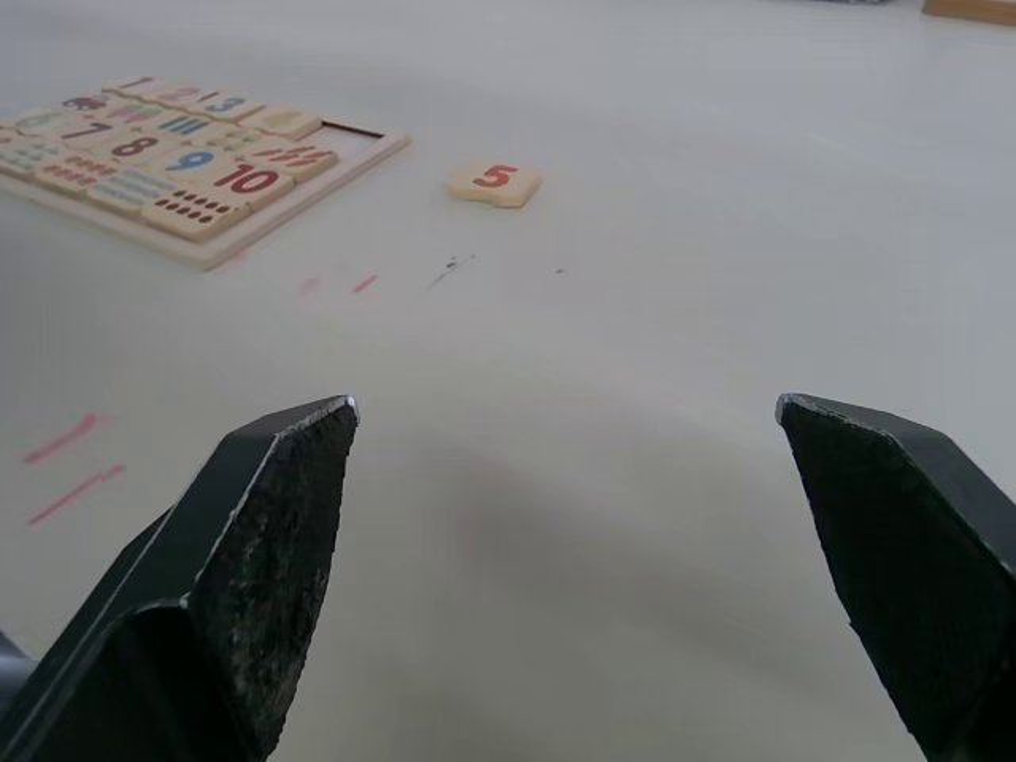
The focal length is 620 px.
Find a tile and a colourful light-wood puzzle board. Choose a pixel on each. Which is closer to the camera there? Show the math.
Tile: at (196, 215), depth ≈ 24.2 cm
Colourful light-wood puzzle board: at (188, 170), depth ≈ 27.0 cm
Comparison: 24.2 < 27.0
Closer to the camera: tile
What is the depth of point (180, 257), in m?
0.225
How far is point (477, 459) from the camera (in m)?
0.150
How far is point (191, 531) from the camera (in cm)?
6.0
